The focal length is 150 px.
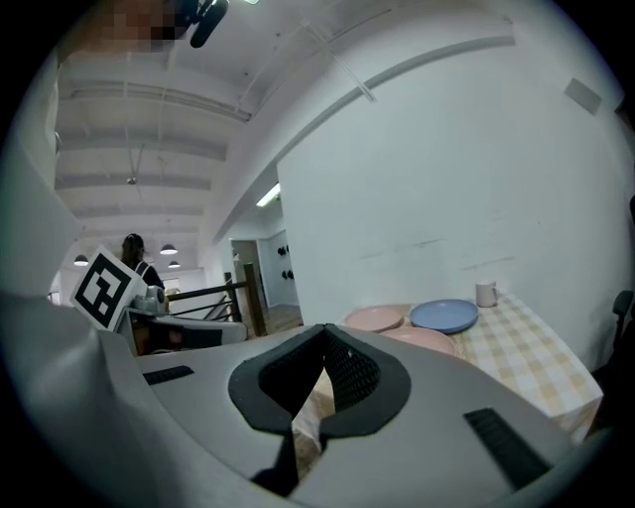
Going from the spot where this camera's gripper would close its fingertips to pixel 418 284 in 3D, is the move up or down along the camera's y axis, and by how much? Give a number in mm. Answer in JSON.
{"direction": "down", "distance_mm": 106}

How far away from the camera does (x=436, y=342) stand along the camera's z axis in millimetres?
322

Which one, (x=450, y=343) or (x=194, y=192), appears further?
(x=194, y=192)

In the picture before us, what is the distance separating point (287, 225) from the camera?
129.0 cm

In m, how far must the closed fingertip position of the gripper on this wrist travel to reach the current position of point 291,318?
3.58

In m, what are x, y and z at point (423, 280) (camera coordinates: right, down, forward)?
(0.485, 0.137, 0.648)

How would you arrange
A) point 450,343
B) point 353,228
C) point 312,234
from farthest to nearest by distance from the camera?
1. point 312,234
2. point 353,228
3. point 450,343

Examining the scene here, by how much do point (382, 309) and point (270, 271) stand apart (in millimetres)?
4786

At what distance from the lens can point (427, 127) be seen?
54.9 cm

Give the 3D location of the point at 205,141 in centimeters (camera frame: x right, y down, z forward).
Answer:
(-228.1, -215.0, 206.0)

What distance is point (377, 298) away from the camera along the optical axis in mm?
804

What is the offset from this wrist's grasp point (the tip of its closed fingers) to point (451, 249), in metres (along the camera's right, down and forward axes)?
(0.588, -0.065, 0.451)

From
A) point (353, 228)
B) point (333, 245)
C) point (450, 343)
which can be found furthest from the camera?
point (333, 245)

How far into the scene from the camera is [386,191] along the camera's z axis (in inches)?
29.04

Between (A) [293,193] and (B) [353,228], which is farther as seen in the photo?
(A) [293,193]

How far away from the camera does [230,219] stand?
2472mm

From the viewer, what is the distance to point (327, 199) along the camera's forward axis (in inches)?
38.93

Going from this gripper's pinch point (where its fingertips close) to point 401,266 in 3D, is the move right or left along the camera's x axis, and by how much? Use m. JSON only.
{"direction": "right", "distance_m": 0.405}

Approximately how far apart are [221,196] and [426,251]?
3.36 metres

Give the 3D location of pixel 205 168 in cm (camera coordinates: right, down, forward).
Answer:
(-275.4, -196.8, 270.7)

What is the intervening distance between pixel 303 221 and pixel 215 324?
107.6 centimetres

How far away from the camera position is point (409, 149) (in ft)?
2.07

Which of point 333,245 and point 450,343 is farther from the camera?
point 333,245

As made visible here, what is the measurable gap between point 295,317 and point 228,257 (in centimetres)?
266.2

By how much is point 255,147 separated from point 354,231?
1777mm

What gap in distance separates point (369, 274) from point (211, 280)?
5408mm

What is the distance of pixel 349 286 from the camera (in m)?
0.92
